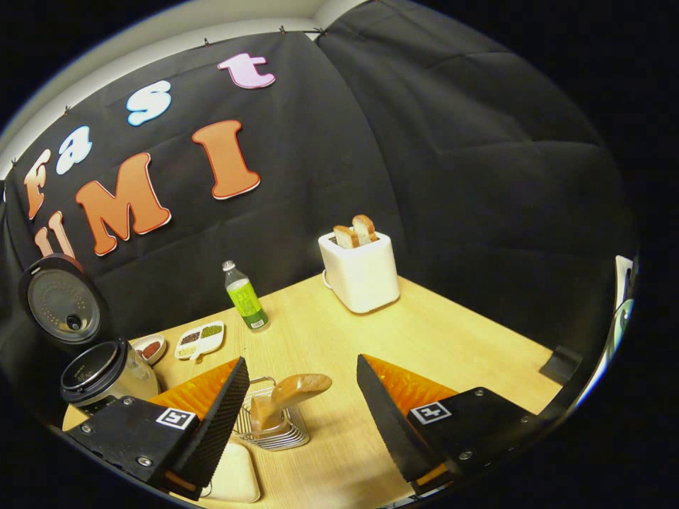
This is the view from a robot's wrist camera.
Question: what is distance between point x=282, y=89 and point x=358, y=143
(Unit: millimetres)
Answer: Best guess: 377 millimetres.

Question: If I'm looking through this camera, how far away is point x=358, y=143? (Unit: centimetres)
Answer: Around 74.5 centimetres.

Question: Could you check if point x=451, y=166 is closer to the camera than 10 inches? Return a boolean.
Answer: False

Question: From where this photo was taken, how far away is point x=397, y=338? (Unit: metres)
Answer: Its depth is about 0.365 metres.

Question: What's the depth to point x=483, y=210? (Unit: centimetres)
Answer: The camera is 56.8 centimetres from point x=483, y=210.

